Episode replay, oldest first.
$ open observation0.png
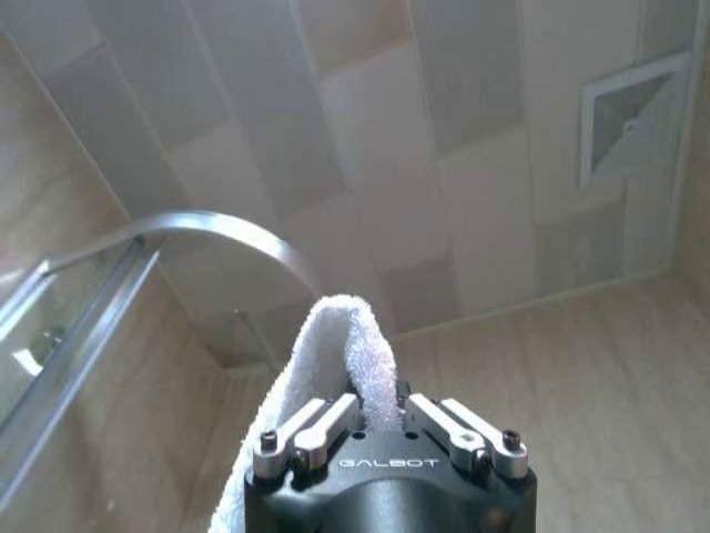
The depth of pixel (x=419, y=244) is 1153 mm.
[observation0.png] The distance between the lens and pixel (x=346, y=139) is 1017 mm.
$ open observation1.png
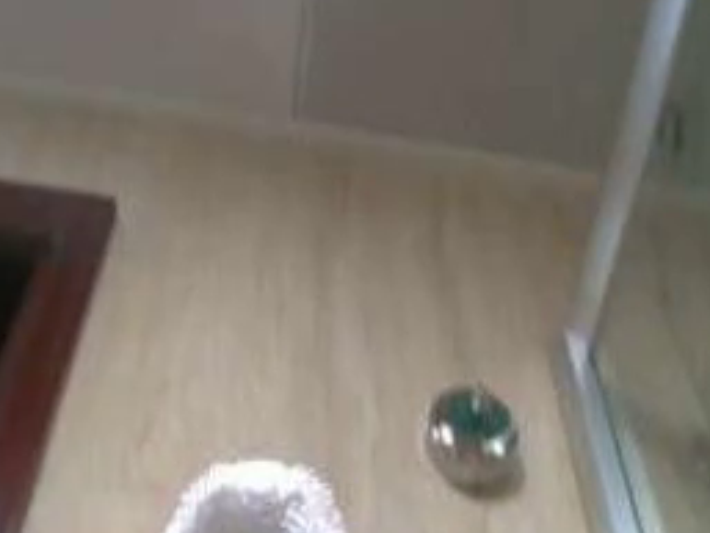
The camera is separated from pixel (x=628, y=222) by 907 mm.
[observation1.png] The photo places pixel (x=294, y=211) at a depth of 1133 mm.
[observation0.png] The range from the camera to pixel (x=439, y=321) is 1263 mm.
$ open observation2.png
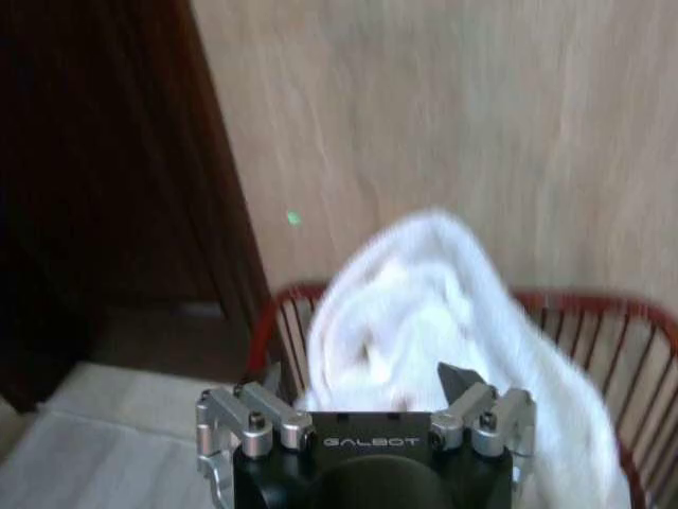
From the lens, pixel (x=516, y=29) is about 256 mm away.
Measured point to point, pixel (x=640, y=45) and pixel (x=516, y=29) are 82 mm apart.
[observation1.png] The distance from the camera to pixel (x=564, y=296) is 1096 mm.
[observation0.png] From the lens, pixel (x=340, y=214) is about 1132 mm away.
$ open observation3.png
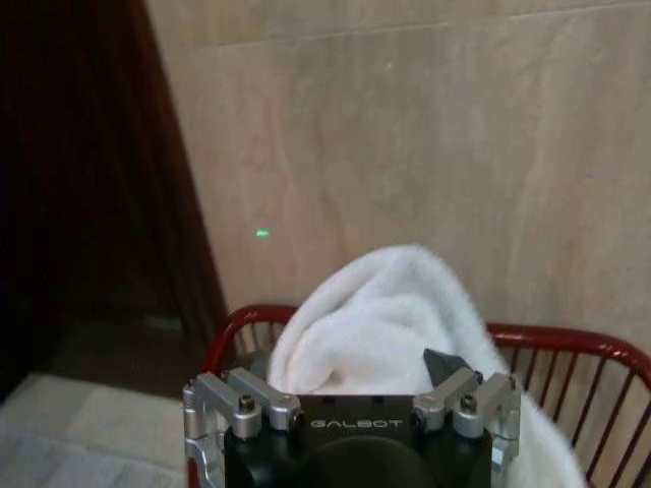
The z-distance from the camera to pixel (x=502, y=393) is 149 mm.
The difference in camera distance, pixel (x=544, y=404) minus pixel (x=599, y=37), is 109 mm.
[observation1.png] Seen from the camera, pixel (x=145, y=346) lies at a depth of 913 mm.
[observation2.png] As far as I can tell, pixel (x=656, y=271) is 311 mm from the camera.
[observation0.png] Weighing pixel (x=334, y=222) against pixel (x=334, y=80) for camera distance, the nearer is pixel (x=334, y=80).
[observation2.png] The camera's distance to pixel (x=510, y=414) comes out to 135 mm.
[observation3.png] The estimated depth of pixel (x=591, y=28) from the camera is 224 mm.
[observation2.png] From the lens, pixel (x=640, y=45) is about 241 mm away.
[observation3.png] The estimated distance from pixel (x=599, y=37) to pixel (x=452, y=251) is 157 mm.
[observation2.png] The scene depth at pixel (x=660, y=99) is 252 mm.
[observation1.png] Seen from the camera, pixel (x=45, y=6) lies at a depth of 1191 mm.
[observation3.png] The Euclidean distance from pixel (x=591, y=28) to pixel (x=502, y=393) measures 204 mm.
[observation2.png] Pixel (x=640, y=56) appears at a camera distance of 244 mm.
